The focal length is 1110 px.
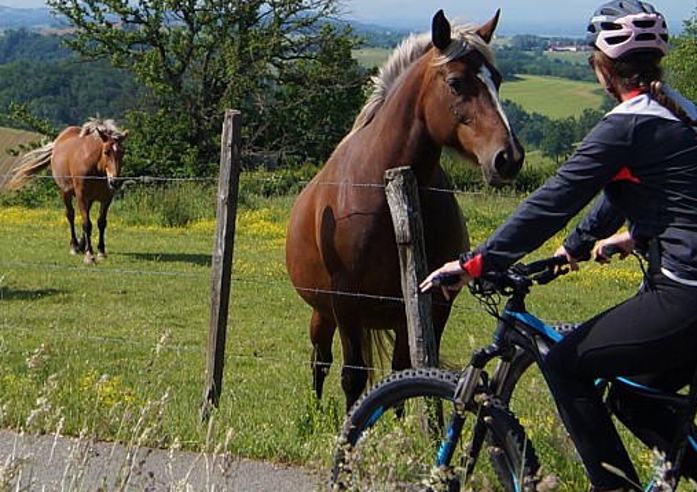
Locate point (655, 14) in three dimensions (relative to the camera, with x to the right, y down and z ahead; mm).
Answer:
(1044, -790, 3731)

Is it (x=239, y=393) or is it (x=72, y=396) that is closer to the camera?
(x=72, y=396)

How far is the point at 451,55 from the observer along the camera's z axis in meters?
6.14

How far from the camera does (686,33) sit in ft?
203

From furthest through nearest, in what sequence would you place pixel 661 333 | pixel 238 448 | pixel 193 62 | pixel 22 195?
pixel 193 62 → pixel 22 195 → pixel 238 448 → pixel 661 333

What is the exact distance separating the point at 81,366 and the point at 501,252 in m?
5.91

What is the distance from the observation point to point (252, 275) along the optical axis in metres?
17.3

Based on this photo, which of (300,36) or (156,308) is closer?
(156,308)

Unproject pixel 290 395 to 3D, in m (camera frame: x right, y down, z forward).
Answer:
(-0.46, 1.19, 8.89)

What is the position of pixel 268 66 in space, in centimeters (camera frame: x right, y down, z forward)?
(-308, -694, 4303)

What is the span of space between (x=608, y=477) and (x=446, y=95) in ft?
9.33

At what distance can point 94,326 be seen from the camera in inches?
498

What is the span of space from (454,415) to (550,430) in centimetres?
164

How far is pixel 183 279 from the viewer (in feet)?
55.0

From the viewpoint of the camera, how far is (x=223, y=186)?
6.85 m

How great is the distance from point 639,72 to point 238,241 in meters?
18.2

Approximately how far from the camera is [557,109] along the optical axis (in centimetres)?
7701

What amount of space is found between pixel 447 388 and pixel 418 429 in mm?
727

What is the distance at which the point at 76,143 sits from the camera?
805 inches

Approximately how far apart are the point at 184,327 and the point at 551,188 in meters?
9.92

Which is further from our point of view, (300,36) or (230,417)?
(300,36)

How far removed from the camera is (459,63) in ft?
20.1

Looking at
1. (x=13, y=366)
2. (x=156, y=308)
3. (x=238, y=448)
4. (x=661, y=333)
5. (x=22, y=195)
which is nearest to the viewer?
(x=661, y=333)
